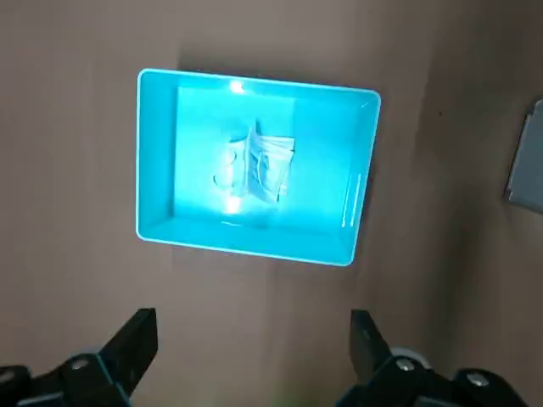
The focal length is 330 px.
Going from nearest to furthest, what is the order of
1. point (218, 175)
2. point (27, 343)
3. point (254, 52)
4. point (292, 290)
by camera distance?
point (254, 52), point (218, 175), point (292, 290), point (27, 343)

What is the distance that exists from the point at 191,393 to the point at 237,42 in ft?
2.14

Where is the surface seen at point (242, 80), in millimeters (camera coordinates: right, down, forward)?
(-41, -171, 440)

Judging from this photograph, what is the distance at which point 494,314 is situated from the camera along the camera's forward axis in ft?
1.85

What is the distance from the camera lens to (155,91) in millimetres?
471

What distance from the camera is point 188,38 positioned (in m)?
0.50

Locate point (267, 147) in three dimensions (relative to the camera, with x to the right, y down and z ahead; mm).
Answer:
(-8, -97, 530)

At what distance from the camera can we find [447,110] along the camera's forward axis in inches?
19.51

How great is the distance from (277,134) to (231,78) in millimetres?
124

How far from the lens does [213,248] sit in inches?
18.79

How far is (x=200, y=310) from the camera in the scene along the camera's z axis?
2.005 feet

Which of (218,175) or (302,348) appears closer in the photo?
(218,175)

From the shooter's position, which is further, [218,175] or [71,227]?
[71,227]

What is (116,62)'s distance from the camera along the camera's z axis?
0.52m

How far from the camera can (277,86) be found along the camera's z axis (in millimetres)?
448

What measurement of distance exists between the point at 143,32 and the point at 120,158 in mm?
202

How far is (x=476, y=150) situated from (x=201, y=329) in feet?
1.85

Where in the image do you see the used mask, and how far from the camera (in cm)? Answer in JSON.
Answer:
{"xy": [263, 165], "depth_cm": 53.4}
